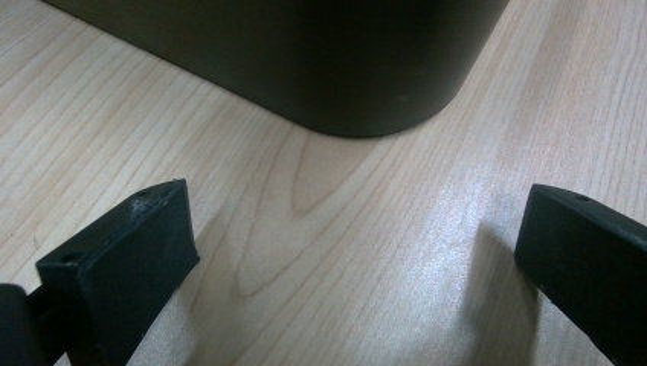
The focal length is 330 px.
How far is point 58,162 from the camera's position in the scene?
107 millimetres

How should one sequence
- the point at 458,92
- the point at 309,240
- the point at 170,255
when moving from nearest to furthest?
the point at 170,255 → the point at 309,240 → the point at 458,92

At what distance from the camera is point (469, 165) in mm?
106

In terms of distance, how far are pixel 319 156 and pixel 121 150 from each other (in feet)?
0.215

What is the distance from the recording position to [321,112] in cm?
10.1

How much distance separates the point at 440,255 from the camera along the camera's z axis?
9.4 cm

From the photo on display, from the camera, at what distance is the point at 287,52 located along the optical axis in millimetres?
86

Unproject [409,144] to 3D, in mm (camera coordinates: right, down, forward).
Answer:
(29, -13, 110)

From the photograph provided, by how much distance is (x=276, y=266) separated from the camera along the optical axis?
0.305ft

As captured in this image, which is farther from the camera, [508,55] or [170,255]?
[508,55]

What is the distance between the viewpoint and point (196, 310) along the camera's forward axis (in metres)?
0.088

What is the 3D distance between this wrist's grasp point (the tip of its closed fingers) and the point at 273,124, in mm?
38

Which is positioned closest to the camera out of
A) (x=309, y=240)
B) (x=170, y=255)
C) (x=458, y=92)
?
(x=170, y=255)

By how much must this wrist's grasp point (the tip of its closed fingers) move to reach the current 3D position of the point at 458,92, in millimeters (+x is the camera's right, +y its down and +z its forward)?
(38, -39, 6)

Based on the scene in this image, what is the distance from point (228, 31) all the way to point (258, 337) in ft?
0.273

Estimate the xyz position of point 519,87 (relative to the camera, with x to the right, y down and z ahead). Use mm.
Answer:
(72, -35, 120)

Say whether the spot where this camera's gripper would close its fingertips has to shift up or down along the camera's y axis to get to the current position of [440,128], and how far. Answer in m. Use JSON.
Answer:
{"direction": "up", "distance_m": 0.025}

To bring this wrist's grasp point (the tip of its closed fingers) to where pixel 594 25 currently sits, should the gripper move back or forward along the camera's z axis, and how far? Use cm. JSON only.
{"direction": "forward", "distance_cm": 2.1}

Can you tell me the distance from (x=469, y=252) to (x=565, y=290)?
0.087ft

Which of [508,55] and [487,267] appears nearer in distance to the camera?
[487,267]

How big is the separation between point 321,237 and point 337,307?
20 mm

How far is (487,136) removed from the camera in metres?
0.111

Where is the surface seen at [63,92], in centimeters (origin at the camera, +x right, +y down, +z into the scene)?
(-9.4, -3.3, 11.9)

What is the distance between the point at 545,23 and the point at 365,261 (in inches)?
4.91

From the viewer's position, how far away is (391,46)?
77 millimetres

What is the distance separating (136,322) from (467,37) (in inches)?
3.94
